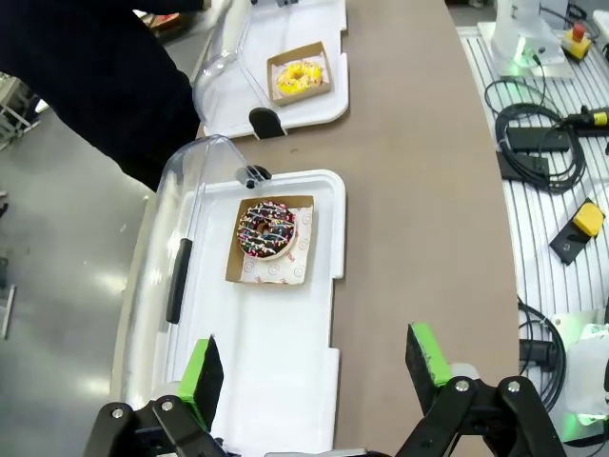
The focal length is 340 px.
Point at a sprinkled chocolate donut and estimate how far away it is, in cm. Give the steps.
Location: (265, 230)
Edges: (259, 257), (273, 201)
Apparent size = √((273 − 259)² + (257 − 201)²) = 58 px
Actual size ≈ 8.9 cm
Distance from the camera = focal length × actual size / apparent size = 340 × 8.9 / 58 = 52.2 cm
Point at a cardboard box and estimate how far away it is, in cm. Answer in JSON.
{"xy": [314, 49], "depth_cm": 68.4}
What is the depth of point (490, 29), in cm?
75.9
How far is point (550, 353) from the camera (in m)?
0.450
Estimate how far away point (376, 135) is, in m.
0.578
